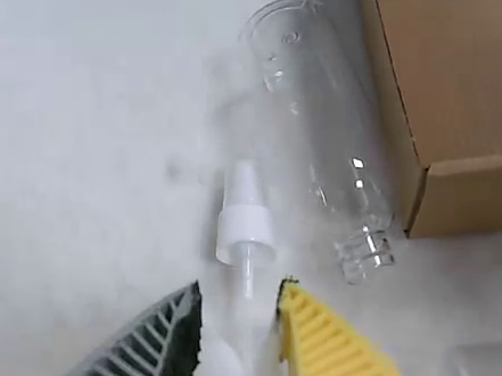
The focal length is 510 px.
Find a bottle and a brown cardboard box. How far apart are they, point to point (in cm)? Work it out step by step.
Bottle: at (320, 105), depth ≈ 23.0 cm
Brown cardboard box: at (482, 34), depth ≈ 22.3 cm
Difference in the image plane ≈ 7.4 cm
Depth difference = 23.0 - 22.3 = 0.7 cm
Total distance = sqrt(difference in the image plane^2 + depth difference^2) = sqrt(7.4^2 + 0.7^2) = 7.4 cm
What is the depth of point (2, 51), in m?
0.295
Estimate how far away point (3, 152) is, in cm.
26.7
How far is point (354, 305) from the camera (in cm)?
18.9
